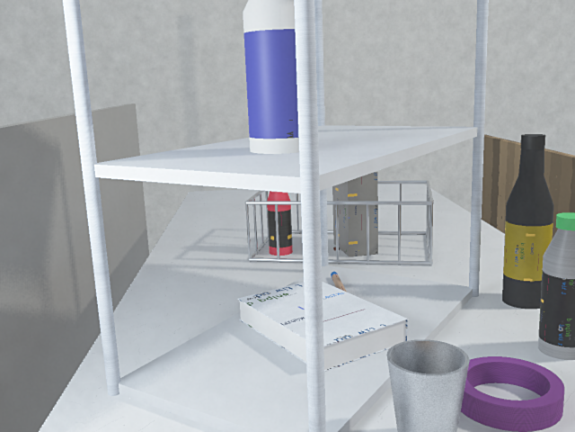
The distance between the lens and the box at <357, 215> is 106.4 cm.
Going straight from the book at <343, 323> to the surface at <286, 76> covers 28.3 cm.
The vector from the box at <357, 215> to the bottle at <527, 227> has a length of 33.7 cm.
